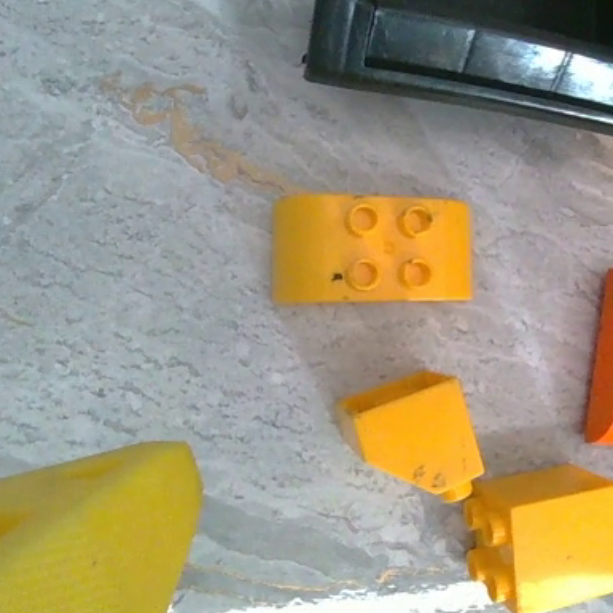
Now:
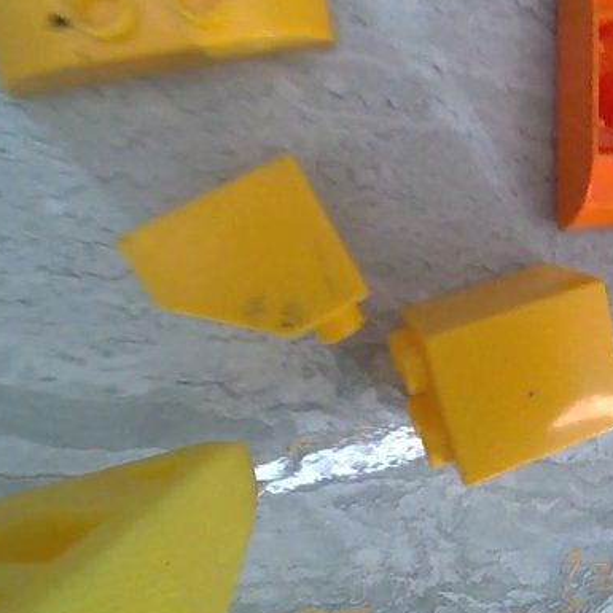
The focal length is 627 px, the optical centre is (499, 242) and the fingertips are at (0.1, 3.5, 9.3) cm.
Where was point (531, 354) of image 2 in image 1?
[572, 529]
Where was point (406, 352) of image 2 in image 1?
[482, 515]
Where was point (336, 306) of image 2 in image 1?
[463, 479]
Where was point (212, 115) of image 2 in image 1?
[385, 333]
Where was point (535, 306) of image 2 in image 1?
[578, 496]
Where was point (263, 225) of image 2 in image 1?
[435, 420]
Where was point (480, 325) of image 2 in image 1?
[544, 504]
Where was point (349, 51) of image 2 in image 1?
[474, 305]
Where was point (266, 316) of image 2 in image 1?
[425, 478]
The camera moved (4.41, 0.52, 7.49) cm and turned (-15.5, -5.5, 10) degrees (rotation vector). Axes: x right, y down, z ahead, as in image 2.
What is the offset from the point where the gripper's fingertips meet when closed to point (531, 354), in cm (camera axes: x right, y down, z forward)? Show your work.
Same point in image 1: (572, 529)
Lens distortion: small
Without the rotation = (572, 529) rotated by (15.5, 5.5, -10) degrees = (658, 326)
Parallax in x = 658 - 531 = 127 px
Pixels from centre = 658 - 499 = 159 px
Depth = (focal length × move right - pixels from centre × move ahead) / parallax = (627 × 4.41 - 159 × 7.49) / 127 = (2765.07 - 1190.91) / 127 = 1574.16 / 127 = 12.4 cm
Right of the camera = (x - centre x) × depth / focal length = (531 - 499) × 12.4 / 627 = 0.6 cm
Down from the camera = (y - centre y) × depth / focal length = (354 - 242) × 12.4 / 627 = 2.2 cm
From the fingertips = (right, down, depth) - fingertips = (0.6, 2.2, 12.4) - (0.1, 3.5, 9.3) = (0.5, -1.3, 3.1) cm
Would closing now pinch that exact spot? no
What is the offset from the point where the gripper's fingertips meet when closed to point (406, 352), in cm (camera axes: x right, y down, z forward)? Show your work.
Same point in image 1: (482, 515)
Lens distortion: small
Without the rotation = (482, 515) rotated by (15.5, 5.5, -10) degrees = (572, 326)
Parallax in x = 572 - 406 = 166 px
Pixels from centre = 572 - 499 = 73 px
Depth = (focal length × move right - pixels from centre × move ahead) / parallax = (627 × 4.41 - 73 × 7.49) / 166 = (2765.07 - 546.77) / 166 = 2218.3 / 166 = 13.4 cm
Right of the camera = (x - centre x) × depth / focal length = (406 - 499) × 13.4 / 627 = -2.0 cm
Down from the camera = (y - centre y) × depth / focal length = (352 - 242) × 13.4 / 627 = 2.4 cm
From the fingertips = (right, down, depth) - fingertips = (-2.0, 2.4, 13.4) - (0.1, 3.5, 9.3) = (-2.1, -1.1, 4.1) cm
Would closing now pinch that exact spot? no
